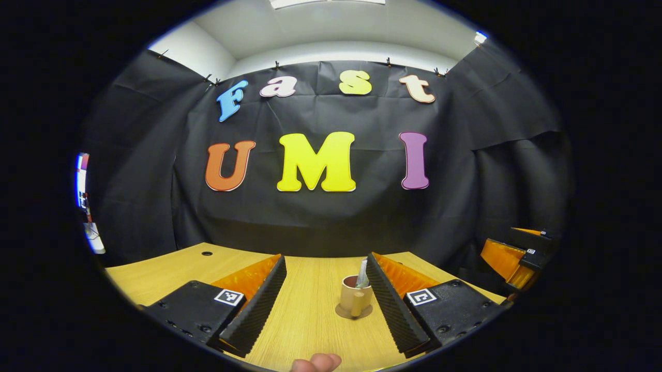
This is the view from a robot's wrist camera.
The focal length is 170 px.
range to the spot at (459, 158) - 29.3 centimetres
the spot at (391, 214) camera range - 33.9 centimetres
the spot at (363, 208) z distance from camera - 33.8 centimetres
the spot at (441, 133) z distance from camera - 30.9 centimetres
